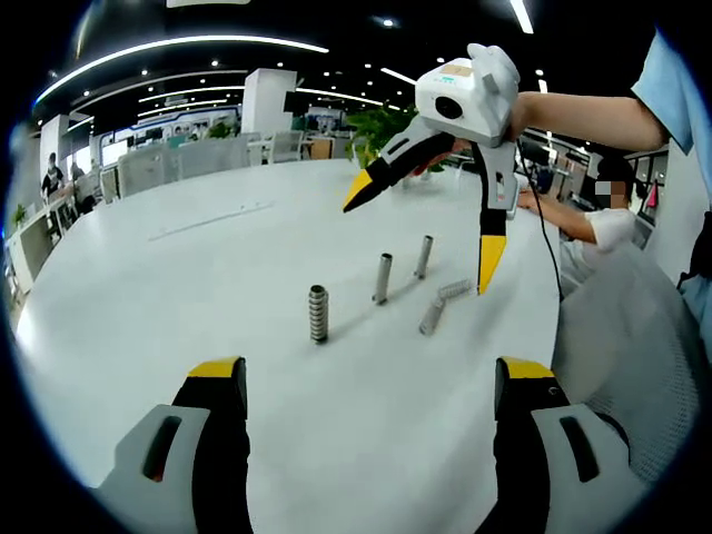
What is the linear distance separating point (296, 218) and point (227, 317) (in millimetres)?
268

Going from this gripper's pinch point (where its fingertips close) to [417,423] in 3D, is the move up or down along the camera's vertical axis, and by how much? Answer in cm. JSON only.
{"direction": "down", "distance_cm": 5.9}

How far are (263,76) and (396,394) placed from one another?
5637mm

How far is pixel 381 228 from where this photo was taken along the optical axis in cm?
43.2

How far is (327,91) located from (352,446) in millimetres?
6915

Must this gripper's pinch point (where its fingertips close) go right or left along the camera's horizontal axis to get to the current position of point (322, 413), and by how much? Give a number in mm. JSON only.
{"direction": "left", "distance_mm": 35}

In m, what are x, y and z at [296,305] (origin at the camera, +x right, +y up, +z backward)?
(-0.072, -0.047, -0.234)

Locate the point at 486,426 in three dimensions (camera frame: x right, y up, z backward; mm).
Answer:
(93, -129, -131)

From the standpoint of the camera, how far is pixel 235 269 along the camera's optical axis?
0.894 ft

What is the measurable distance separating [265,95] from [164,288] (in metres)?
5.312

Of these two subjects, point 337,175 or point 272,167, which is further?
point 272,167

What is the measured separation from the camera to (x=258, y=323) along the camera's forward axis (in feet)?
0.672

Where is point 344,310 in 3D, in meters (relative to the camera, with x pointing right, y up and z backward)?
(-0.023, -0.052, -0.237)

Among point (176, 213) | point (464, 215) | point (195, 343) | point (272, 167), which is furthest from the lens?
point (272, 167)

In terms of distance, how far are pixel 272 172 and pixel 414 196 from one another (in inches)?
21.50

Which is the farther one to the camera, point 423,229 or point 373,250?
point 423,229

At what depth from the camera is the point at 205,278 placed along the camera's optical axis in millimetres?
246

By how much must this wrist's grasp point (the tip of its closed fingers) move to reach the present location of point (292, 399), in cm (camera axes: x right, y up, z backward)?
(-5.8, -4.4, -2.9)

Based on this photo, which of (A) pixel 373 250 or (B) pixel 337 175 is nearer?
(A) pixel 373 250

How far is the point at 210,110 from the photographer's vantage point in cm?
385.6

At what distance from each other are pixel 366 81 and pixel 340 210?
632.8cm

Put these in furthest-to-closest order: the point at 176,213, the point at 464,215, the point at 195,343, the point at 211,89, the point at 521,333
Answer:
the point at 211,89 > the point at 464,215 > the point at 176,213 > the point at 521,333 > the point at 195,343

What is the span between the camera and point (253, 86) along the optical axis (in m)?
3.539

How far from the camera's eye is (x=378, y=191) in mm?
234

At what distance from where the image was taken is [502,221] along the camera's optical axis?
16.0 centimetres

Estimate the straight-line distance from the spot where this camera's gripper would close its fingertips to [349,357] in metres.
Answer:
0.077

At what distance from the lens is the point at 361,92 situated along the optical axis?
528.7cm
